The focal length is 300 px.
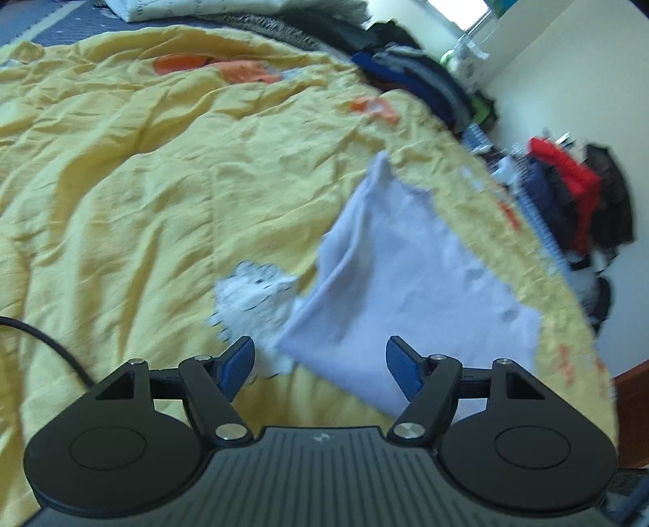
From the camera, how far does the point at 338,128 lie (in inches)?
11.98

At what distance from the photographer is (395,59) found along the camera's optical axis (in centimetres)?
56.1

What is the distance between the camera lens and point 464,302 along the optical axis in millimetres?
282

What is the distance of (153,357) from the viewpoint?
12.7 centimetres

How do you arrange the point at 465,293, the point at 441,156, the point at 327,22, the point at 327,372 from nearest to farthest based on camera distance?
the point at 327,372, the point at 465,293, the point at 441,156, the point at 327,22

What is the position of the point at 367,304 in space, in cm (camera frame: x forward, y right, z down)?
(20.8, 3.2, 2.4)

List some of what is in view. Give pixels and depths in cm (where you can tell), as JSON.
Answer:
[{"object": "pale lilac garment", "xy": [410, 279], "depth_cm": 25.0}, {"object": "yellow bedspread", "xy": [142, 194], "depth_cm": 15.9}, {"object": "black cable", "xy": [49, 340]}]

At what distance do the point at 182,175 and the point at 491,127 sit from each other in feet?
8.940

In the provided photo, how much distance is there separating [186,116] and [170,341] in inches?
7.85

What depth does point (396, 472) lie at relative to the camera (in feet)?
0.154

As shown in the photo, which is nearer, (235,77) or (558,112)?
(235,77)

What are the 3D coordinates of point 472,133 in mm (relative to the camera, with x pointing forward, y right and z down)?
(812, 482, -435)

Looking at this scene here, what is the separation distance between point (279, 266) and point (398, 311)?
0.314ft

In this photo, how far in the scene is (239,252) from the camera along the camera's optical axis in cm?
18.2

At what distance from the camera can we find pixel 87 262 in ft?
0.399

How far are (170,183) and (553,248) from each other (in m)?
0.946

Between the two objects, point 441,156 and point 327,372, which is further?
point 441,156

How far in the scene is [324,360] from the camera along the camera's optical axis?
168 millimetres
